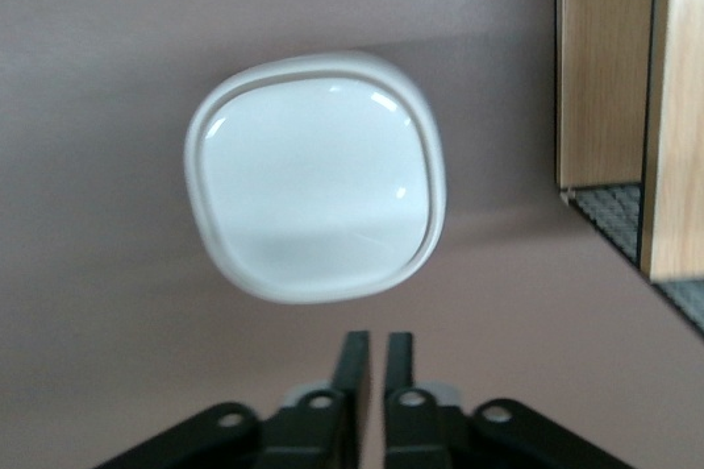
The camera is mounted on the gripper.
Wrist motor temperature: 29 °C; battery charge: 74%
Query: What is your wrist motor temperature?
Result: 29 °C
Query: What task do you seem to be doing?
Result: Reaching for a white dish
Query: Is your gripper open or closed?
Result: Nearly closed
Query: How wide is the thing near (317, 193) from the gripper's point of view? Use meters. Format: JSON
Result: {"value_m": 0.133}
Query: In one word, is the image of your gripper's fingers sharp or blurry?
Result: Blurry
